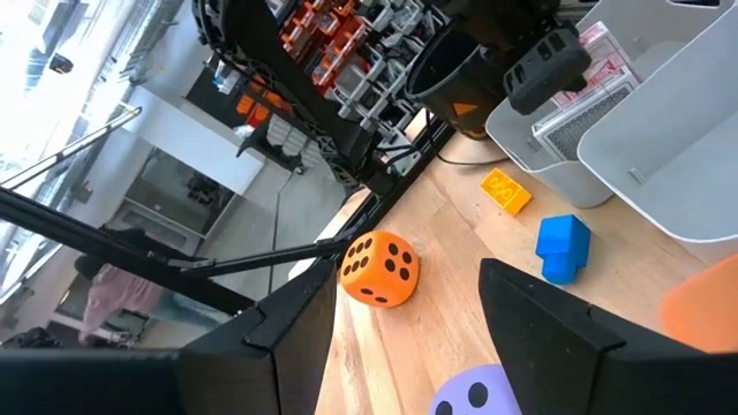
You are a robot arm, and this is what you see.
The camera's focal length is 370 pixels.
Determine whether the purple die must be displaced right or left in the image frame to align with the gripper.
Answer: left
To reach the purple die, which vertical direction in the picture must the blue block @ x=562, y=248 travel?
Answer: down
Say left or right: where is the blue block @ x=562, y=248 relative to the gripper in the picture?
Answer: right
